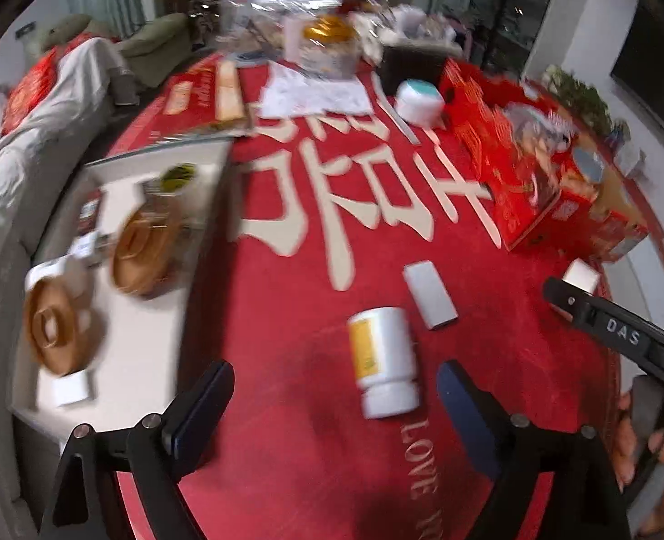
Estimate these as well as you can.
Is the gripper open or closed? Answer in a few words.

The gripper is open.

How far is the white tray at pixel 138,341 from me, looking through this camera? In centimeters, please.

16.7 cm

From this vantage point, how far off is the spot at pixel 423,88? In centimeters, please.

29.1 cm

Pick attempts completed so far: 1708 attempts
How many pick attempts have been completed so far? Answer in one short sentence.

1708 pick attempts have been completed so far.

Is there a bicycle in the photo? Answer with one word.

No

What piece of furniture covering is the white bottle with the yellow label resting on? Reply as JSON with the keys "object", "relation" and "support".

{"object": "white bottle with yellow label", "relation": "on", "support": "red tablecloth"}

